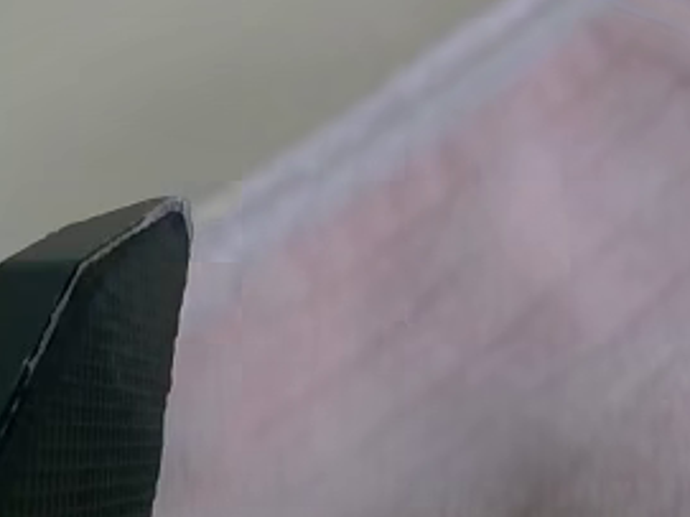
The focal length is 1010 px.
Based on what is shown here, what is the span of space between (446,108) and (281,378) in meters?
0.06

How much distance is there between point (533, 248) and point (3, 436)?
11.3 centimetres

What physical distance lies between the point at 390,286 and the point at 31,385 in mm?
99

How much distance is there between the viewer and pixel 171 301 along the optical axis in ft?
0.33

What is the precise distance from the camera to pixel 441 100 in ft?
0.60

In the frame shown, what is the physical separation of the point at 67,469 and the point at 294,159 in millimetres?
112

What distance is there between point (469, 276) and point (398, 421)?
0.091ft

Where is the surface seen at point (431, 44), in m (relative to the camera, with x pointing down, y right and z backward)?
(-0.042, 0.017, -0.195)

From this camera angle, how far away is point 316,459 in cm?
14.6

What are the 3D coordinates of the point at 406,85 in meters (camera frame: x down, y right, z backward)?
(-0.033, 0.011, -0.186)

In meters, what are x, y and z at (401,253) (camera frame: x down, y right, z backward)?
(-0.001, 0.009, -0.166)

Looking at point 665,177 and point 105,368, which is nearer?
point 105,368

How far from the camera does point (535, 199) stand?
170mm

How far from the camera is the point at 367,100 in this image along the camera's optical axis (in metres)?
0.18

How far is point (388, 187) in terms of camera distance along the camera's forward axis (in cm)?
17.3

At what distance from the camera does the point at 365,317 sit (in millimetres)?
159

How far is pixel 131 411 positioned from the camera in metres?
0.09

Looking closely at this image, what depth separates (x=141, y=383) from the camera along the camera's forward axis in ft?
0.29

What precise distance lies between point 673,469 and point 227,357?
0.218 ft
